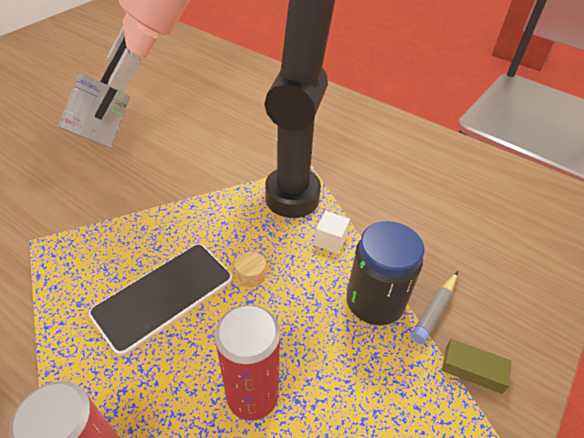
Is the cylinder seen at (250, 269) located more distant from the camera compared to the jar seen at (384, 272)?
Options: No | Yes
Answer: Yes
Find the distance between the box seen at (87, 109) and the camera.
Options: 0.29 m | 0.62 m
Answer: 0.62 m
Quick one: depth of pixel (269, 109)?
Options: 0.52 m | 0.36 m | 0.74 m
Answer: 0.52 m
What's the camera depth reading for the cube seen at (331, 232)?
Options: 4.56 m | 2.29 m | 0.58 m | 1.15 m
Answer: 0.58 m
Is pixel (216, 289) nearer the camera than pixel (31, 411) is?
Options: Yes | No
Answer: No
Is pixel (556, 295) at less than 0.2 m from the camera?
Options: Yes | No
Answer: No
